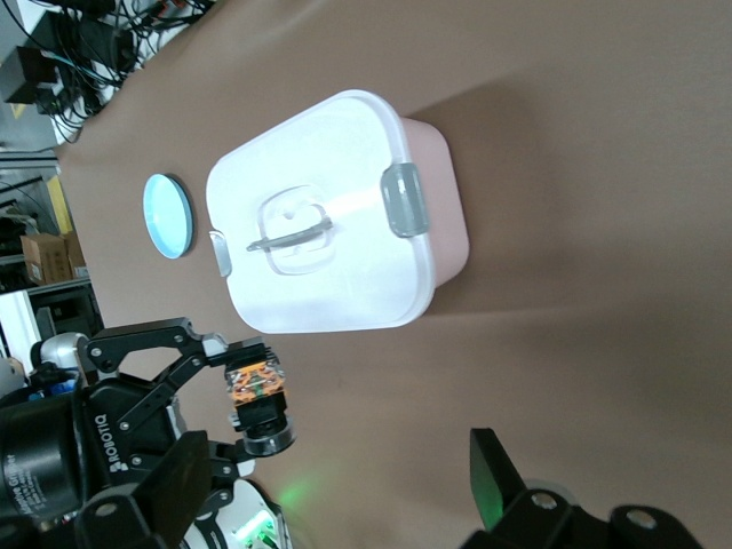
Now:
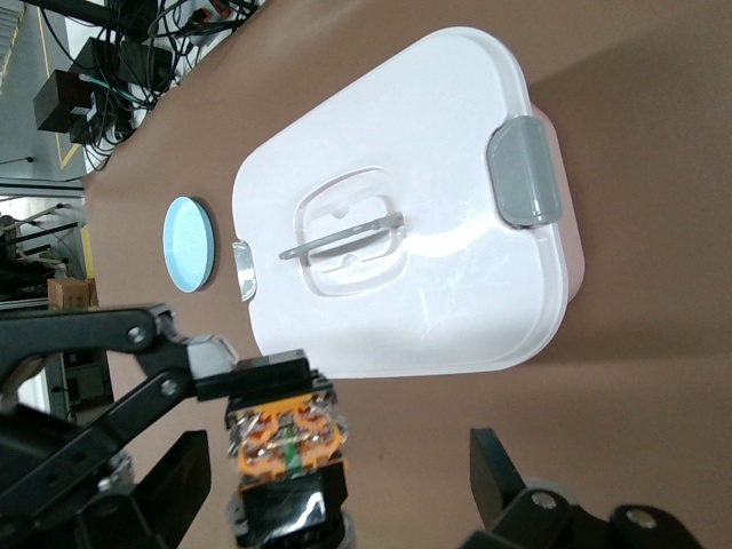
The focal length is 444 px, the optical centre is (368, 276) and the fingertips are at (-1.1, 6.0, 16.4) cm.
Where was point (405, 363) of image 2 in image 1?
[340, 322]
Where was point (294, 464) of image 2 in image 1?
[259, 394]
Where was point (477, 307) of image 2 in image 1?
[381, 286]
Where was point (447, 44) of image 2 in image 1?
[351, 104]
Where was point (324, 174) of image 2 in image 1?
[275, 185]
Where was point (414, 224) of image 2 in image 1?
[339, 228]
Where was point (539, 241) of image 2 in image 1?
[414, 245]
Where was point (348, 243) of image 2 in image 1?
[296, 238]
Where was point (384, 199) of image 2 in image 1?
[319, 208]
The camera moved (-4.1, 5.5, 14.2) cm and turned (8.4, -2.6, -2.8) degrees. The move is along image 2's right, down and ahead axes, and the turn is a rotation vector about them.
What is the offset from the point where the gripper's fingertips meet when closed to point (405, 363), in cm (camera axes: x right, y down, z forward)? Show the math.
Match in image 1: (340, 322)
Lens distortion: small
Corrected for the turn = (340, 322) rotated by (-8.4, 2.6, 2.8) degrees = (356, 388)
Parallax in x = 356 − 405 = -49 px
Pixels from centre = 356 − 368 = -12 px
Depth = (focal length × move right − pixels from centre × move ahead) / parallax = (444 × (-4.1) − (-12) × 14.2) / (-49) = (-1820.4 − (-170.4)) / (-49) = -1650 / (-49) = 33.7 cm
Right of the camera = (x − centre x) × depth / focal length = (405 − 368) × 33.7 / 444 = 2.8 cm
Down from the camera = (y − centre y) × depth / focal length = (363 − 276) × 33.7 / 444 = 6.6 cm
Offset = (right, down, depth) − fingertips = (2.8, 6.6, 33.7) − (-1.1, 6.0, 16.4) = (3.9, 0.6, 17.3) cm
Between the fingers? no
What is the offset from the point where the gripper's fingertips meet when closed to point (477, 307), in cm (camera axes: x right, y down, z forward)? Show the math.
Match in image 1: (381, 286)
Lens distortion: small
Corrected for the turn = (381, 286) rotated by (-8.4, 2.6, 2.8) degrees = (399, 353)
Parallax in x = 399 − 477 = -78 px
Pixels from centre = 399 − 368 = 31 px
Depth = (focal length × move right − pixels from centre × move ahead) / parallax = (444 × (-4.1) − 31 × 14.2) / (-78) = (-1820.4 − 440.2) / (-78) = -2260.6 / (-78) = 29.0 cm
Right of the camera = (x − centre x) × depth / focal length = (477 − 368) × 29.0 / 444 = 7.1 cm
Down from the camera = (y − centre y) × depth / focal length = (307 − 276) × 29.0 / 444 = 2.0 cm
Offset = (right, down, depth) − fingertips = (7.1, 2.0, 29.0) − (-1.1, 6.0, 16.4) = (8.2, -4.0, 12.6) cm
Between the fingers? no
